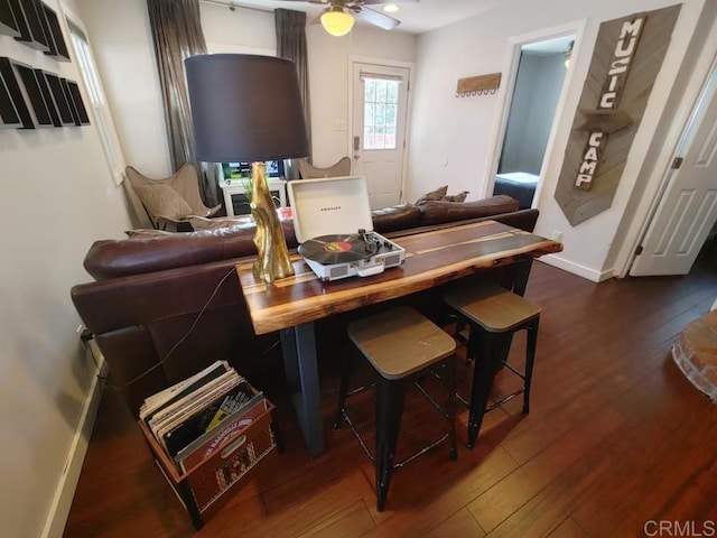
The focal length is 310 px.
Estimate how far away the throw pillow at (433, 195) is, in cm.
224.6
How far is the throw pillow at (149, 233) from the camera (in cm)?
148.3
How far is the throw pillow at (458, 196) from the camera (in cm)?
222.3
